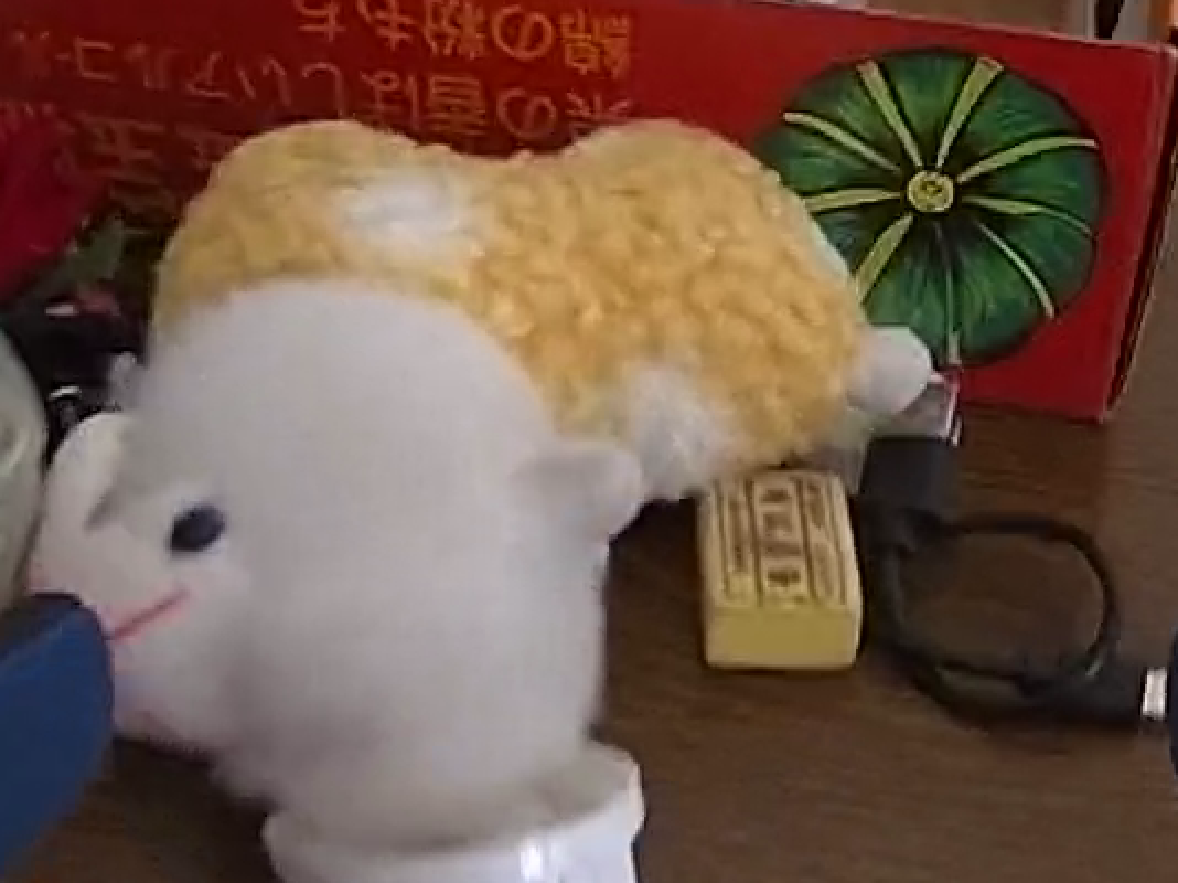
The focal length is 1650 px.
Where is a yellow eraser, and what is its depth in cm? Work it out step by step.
Location: (784, 594)
Edges: (702, 575), (856, 566)
Apparent span = √((856 - 702)² + (575 - 566)²) = 154 px
Actual span ≈ 2.2 cm
Distance from the camera = focal length · actual span / apparent span = 1650 · 2.2 / 154 = 23.6 cm
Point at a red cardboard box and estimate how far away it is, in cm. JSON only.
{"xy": [980, 135], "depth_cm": 25.4}
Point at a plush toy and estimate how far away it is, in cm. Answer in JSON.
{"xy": [418, 376], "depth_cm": 18.6}
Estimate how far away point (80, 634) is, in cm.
11.7
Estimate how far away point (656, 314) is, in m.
0.222
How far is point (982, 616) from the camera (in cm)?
23.4
